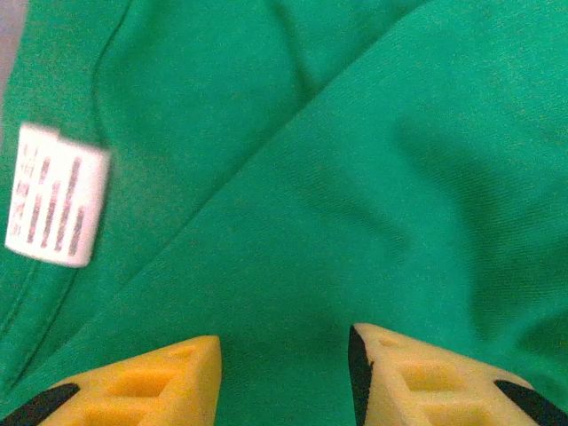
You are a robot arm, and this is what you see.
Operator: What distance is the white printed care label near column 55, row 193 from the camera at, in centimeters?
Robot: 8.9 centimeters
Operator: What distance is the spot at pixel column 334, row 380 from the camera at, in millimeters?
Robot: 104 millimeters
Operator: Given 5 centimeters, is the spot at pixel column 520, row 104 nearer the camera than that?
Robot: No
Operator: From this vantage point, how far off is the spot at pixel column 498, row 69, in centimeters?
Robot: 9.6 centimeters
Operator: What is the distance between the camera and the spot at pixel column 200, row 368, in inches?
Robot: 2.9 inches
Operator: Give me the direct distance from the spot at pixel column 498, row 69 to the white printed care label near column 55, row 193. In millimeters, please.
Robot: 124 millimeters
